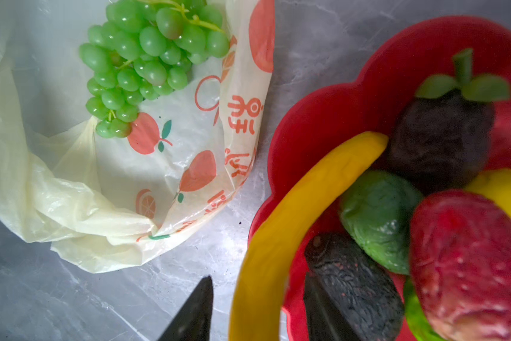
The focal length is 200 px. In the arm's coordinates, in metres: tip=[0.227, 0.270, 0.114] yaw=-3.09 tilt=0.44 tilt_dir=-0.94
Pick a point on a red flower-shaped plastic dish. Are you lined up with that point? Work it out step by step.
Red flower-shaped plastic dish: at (342, 110)
Spot straight below the gripper: (253, 289)
Gap right in the picture: about 0.046 m
Gap up in the picture: about 0.088 m
Picture right, in the arm's axes = (cos(yaw), sin(yaw)) = (cos(-3.09), sin(-3.09)) = (-0.999, -0.052)
Picture up, in the arm's axes = (-sin(yaw), cos(yaw)) = (0.052, -0.999)
Move = gap right * picture right + gap up * picture up = 0.046 * (-0.999, -0.052) + 0.088 * (0.052, -0.999) = (-0.041, -0.090) m
New position = tip + move = (0.227, 0.270) + (-0.041, -0.090) = (0.186, 0.180) m
Length of the move = sqrt((-0.041)^2 + (-0.090)^2) = 0.099 m
Lined up (within 0.02 m)? 0.099 >= 0.02, so no
